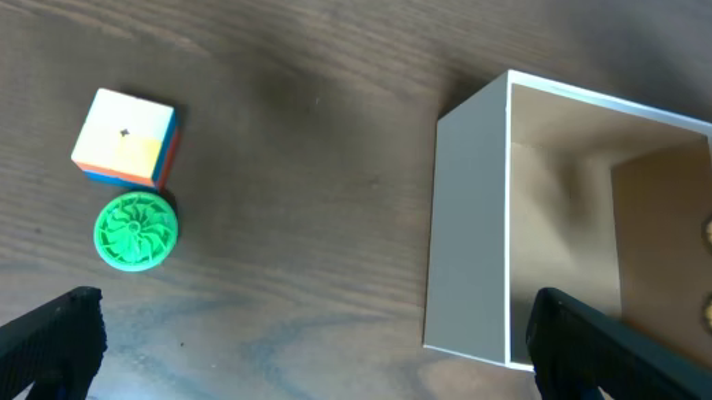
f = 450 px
Q1. the green disc how wide
A) 8.5cm
B) 5.1cm
A1. B

Q2. Please report the distance between the lens and the small colour cube.
A) 14.4cm
B) 27.9cm
A2. B

Q3. How far from the camera would you say the green disc is?
A) 52.4cm
B) 28.8cm
A3. B

